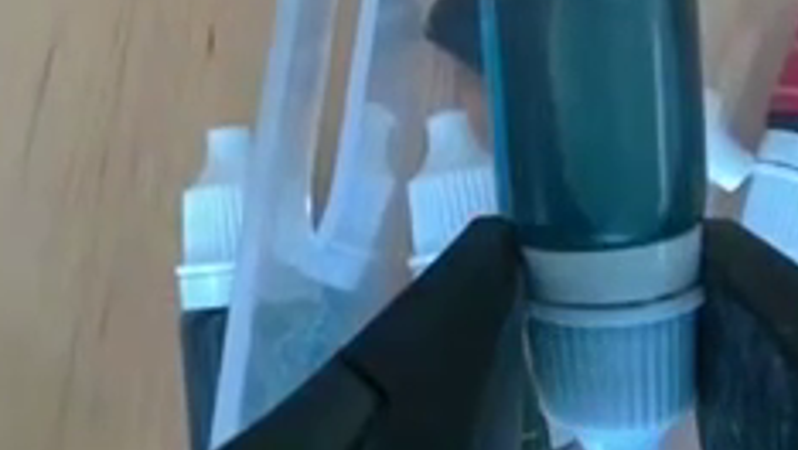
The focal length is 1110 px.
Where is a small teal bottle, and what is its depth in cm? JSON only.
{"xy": [588, 28], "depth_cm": 9.2}
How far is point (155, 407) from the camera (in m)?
0.162
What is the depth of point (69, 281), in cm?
16.3
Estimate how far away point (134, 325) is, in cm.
16.3
